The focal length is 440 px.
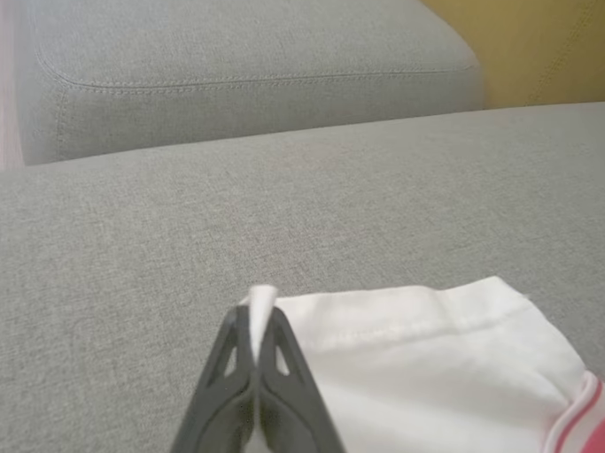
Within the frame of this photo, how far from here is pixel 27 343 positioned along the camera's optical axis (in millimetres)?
164

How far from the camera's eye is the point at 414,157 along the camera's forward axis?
0.314 m

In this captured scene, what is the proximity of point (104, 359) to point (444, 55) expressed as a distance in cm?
55.2

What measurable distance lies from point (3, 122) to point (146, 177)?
0.772 m

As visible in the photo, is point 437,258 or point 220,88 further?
point 220,88

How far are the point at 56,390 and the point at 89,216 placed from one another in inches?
3.93

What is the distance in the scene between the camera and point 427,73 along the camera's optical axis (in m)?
0.557

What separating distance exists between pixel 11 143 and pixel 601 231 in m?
0.905

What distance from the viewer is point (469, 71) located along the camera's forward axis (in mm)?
588

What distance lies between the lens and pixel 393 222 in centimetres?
25.6

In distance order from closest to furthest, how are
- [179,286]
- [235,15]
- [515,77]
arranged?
[179,286] < [235,15] < [515,77]

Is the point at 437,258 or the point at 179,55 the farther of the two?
the point at 179,55

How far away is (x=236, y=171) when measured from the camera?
0.270m

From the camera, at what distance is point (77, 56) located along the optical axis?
41.4cm

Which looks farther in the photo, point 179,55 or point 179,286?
point 179,55

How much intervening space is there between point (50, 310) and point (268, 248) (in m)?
0.107

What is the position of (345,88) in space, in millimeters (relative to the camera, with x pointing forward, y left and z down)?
(511, -47, -158)

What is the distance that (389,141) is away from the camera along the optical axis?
1.073 feet

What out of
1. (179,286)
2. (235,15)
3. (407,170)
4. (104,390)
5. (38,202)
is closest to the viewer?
(104,390)

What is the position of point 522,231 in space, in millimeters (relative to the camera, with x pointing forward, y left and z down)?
(270, -129, 3)

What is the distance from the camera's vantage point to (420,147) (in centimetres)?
32.5

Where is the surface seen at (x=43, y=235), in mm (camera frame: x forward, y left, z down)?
(206, 131, 4)

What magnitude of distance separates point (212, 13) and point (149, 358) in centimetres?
43.7
